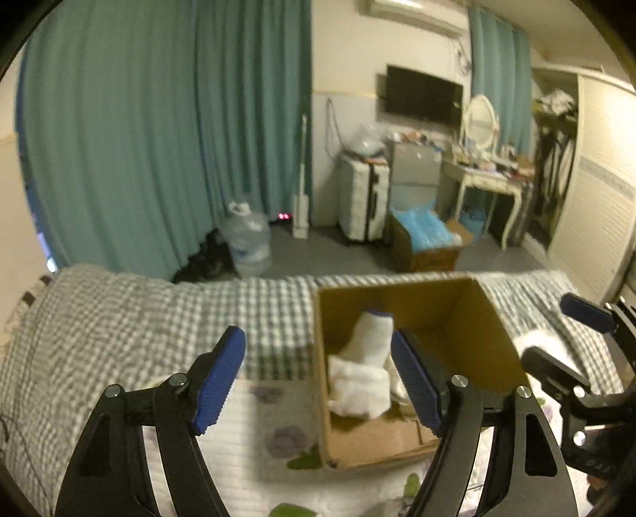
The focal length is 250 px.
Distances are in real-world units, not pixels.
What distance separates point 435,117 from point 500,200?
1.06m

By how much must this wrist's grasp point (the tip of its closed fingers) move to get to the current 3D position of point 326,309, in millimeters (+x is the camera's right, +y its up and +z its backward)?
(12, -14, -158)

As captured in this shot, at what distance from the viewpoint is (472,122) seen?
5.070 feet

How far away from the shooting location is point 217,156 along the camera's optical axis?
1755 millimetres

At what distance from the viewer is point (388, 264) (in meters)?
1.70

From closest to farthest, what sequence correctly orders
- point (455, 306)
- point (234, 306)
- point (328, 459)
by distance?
1. point (328, 459)
2. point (455, 306)
3. point (234, 306)

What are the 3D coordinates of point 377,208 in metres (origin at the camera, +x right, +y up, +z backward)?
(0.437, 0.417, -1.669)

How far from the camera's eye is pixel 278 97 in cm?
158.2

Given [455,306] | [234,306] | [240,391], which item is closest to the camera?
[240,391]

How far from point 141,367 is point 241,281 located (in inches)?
9.54

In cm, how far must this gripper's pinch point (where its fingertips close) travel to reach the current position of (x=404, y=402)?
19.6

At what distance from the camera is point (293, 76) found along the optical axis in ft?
4.88

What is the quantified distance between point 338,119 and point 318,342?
1.90 metres

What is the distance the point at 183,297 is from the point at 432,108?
2.12 m

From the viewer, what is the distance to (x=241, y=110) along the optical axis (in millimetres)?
1596

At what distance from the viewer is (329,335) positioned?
31.9 centimetres

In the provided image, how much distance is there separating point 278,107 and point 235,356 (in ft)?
6.67

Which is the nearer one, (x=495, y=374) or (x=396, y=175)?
(x=495, y=374)

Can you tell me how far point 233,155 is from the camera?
1.80m

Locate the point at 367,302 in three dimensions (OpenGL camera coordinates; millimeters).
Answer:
(62, -42, -291)

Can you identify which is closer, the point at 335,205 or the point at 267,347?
the point at 267,347

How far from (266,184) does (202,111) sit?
845 millimetres

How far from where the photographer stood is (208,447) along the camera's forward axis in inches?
8.39

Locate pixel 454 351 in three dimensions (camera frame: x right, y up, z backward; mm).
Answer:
(210, -127, -316)

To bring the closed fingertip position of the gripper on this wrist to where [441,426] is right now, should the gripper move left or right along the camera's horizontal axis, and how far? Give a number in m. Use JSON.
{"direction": "right", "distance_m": 0.040}

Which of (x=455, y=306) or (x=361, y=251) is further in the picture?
(x=361, y=251)

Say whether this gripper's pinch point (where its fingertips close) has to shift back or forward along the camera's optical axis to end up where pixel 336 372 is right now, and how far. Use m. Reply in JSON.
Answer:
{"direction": "forward", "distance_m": 0.132}
